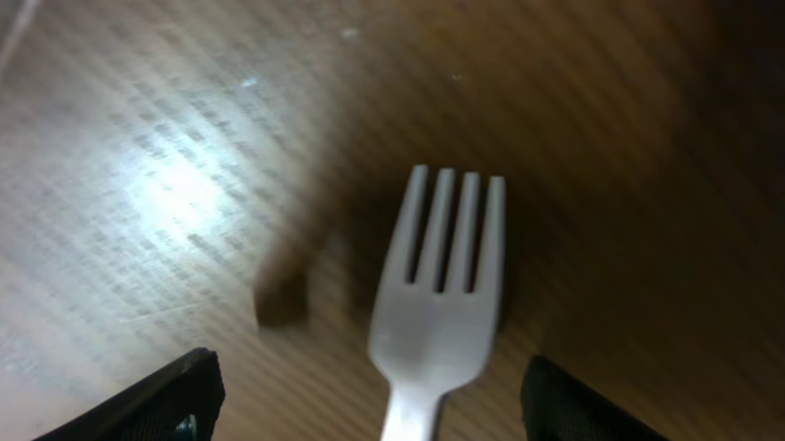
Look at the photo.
the white fork at column 434, row 327 fingertip range: 0.021 m.
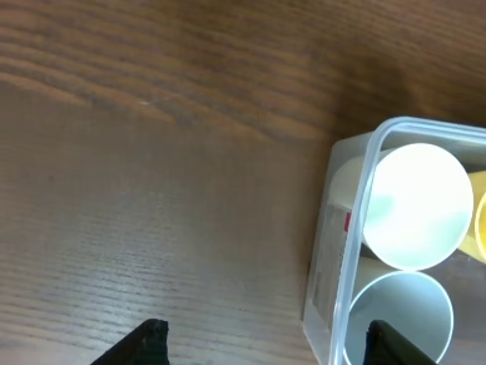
the white cup at column 400, row 297 fingertip range: 0.232 m.
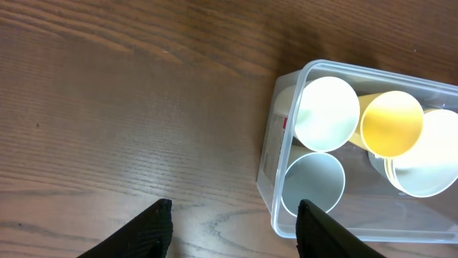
the white cup at column 315, row 174 fingertip range: 0.224 m.
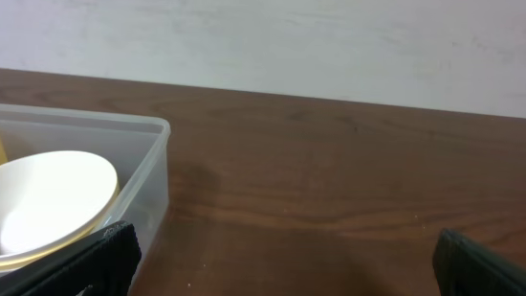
the container at column 125, row 138 fingertip range: 0.257 m.
